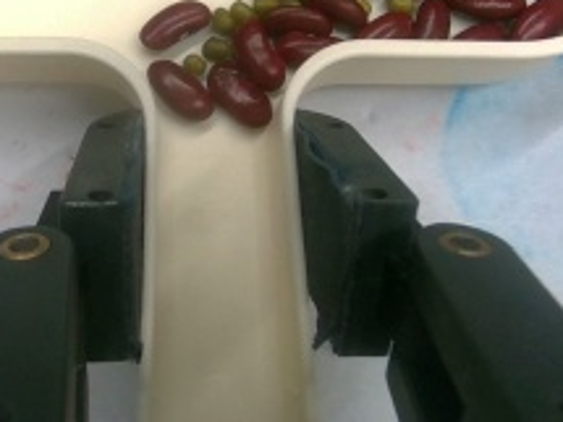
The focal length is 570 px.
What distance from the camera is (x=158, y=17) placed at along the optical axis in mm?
102

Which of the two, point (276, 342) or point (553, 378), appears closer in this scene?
point (553, 378)

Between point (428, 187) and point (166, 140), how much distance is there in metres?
0.05

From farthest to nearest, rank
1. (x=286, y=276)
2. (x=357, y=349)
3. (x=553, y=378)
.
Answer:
(x=286, y=276) → (x=357, y=349) → (x=553, y=378)

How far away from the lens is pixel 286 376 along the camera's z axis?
0.309 ft

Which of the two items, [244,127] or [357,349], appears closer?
[357,349]

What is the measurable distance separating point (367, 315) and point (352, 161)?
19 mm

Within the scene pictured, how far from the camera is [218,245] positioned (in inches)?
3.86

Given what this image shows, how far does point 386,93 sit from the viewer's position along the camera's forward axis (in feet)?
0.40

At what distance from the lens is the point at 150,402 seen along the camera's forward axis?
87mm

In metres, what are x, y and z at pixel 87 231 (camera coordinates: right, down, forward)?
(-0.021, 0.002, 0.059)

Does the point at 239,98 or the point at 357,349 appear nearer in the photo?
the point at 357,349

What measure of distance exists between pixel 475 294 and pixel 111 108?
7.4 cm

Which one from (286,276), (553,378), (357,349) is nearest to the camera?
(553,378)

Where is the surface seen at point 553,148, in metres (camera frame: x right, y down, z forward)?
(0.055, -0.013, 0.128)

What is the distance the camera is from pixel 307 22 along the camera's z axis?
0.11 m

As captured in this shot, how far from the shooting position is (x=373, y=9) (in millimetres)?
115

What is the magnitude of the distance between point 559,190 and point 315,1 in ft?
0.21

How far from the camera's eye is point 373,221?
0.208 ft

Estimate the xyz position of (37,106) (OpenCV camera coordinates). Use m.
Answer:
(-0.049, -0.021, 0.108)

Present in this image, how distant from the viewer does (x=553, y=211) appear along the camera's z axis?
0.12 meters

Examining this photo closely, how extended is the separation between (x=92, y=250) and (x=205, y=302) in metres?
0.04

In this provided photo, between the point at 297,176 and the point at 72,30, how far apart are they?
5.4 cm
